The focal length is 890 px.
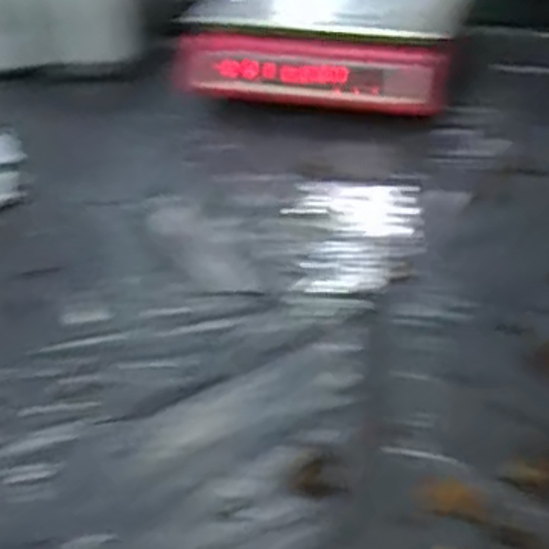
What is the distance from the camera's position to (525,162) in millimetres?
942

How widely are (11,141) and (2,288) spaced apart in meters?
0.253

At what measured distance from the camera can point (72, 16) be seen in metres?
1.274

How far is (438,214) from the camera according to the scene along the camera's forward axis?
87.4 centimetres

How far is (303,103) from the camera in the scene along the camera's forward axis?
41.06 inches

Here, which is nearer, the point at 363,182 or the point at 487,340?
the point at 487,340

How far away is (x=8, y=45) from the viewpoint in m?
1.243

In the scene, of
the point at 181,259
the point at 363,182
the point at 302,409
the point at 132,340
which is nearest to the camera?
the point at 302,409

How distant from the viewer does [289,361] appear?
28.36 inches

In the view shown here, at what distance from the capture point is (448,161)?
37.52 inches

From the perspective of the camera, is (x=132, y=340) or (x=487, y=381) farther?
(x=132, y=340)

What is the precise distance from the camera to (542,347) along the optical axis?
705 millimetres

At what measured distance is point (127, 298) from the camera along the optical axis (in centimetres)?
80.1

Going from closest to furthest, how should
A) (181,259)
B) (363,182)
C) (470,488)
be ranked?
(470,488)
(181,259)
(363,182)

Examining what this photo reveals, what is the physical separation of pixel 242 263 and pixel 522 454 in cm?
33.4

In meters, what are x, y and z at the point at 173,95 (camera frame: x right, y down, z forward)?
(-0.124, -0.220, 1.097)

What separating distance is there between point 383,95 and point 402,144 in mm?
68

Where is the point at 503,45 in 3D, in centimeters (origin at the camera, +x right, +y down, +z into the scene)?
(31.8, -31.8, 120.5)

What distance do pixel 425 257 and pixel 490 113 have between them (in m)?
0.307

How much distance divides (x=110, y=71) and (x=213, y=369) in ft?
2.074

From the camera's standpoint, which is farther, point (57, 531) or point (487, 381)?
point (487, 381)

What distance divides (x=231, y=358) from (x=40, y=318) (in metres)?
0.178

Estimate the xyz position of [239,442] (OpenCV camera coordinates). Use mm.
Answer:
(-25, 122, 648)
